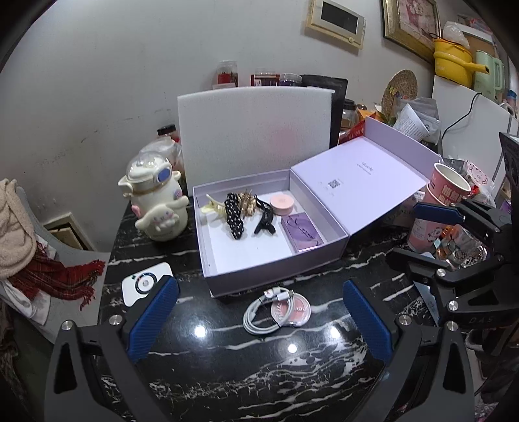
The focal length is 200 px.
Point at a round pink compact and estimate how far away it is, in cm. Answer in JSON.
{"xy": [282, 203], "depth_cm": 40.0}
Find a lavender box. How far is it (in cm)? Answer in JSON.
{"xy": [354, 182], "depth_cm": 34.4}
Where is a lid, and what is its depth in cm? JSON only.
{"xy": [166, 129], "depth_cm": 50.1}
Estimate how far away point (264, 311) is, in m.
0.26
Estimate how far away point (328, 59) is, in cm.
49.0
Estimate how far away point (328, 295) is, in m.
0.28
